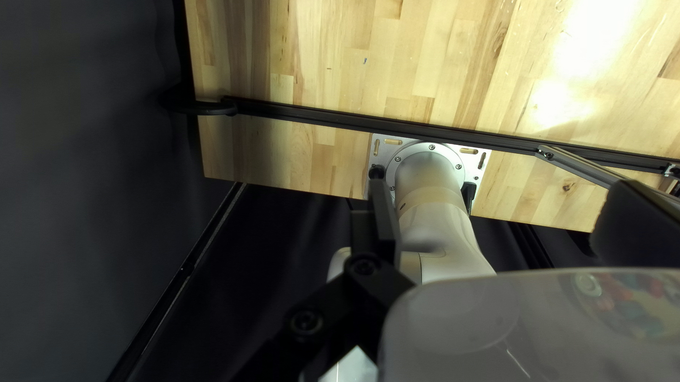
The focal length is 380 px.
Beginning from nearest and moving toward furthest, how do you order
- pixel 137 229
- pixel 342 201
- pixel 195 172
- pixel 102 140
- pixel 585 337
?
pixel 585 337, pixel 102 140, pixel 137 229, pixel 195 172, pixel 342 201

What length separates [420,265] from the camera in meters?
0.361

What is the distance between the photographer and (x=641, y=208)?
12.6cm

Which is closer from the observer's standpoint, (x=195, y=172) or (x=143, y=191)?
(x=143, y=191)

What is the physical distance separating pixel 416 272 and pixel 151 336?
53.7 cm

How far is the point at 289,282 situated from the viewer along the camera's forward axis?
803mm

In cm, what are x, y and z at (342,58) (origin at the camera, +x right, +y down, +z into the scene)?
(0.4, -19.8, 53.7)

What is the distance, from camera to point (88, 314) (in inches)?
20.96

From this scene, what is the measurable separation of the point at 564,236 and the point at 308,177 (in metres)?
0.644

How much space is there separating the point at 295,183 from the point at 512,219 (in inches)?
15.20

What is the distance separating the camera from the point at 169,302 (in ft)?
2.336

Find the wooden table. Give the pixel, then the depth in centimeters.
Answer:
(340, 42), 52.6 centimeters

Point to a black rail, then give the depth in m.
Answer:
(311, 113), 0.579 m

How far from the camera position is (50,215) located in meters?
0.452

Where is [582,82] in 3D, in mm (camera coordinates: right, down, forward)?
(336, -158, 520)

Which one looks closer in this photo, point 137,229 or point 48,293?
point 48,293

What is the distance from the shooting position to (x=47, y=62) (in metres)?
0.419

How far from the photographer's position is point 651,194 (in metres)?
0.127

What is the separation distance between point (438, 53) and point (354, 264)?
0.488m
